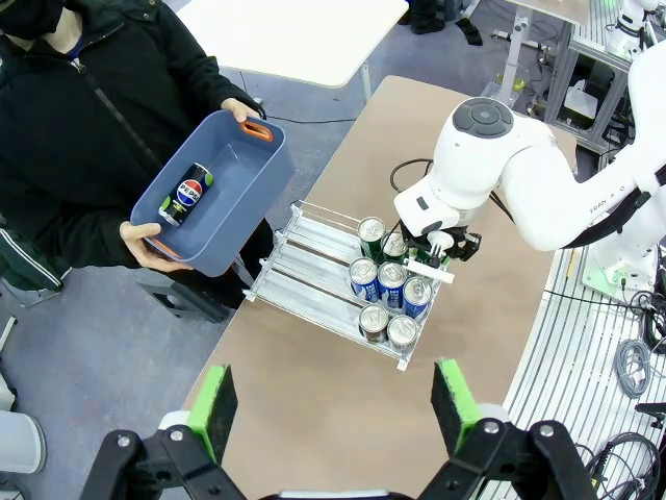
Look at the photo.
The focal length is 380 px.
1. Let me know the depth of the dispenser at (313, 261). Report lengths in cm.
83.0 centimeters
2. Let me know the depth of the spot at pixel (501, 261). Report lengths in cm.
76.6 centimeters
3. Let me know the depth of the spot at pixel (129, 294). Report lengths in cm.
191.6 centimeters
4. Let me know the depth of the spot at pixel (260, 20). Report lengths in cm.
131.9 centimeters
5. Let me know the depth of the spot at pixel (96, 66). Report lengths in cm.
50.2 centimeters
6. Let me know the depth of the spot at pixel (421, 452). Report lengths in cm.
63.7 centimeters
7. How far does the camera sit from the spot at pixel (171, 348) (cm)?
174.7 centimeters
